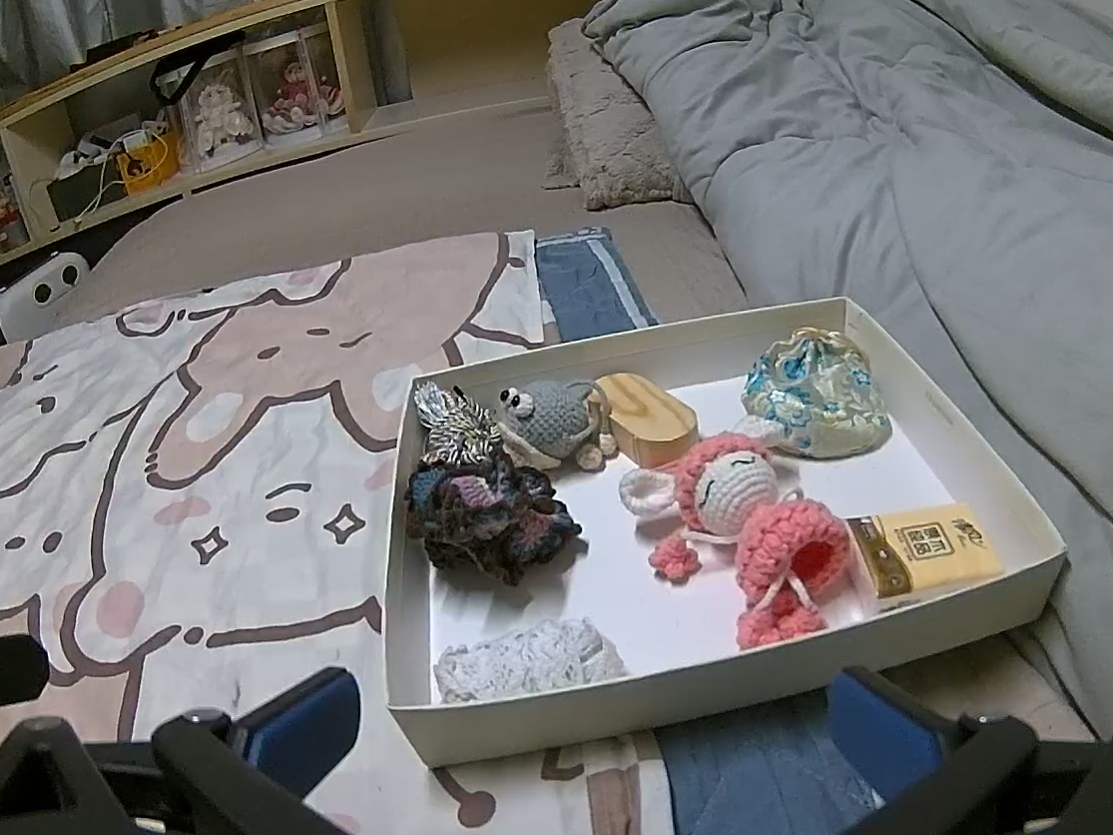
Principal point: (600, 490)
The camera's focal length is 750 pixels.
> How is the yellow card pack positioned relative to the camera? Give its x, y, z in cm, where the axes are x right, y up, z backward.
16.3, -3.0, -33.7
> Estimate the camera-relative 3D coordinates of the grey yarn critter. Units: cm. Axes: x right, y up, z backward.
-2.9, 4.3, -43.4
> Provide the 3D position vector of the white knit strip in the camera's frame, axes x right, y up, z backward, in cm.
-2.9, -6.9, -30.5
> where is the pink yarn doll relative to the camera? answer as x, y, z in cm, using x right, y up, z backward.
7.2, -1.3, -36.6
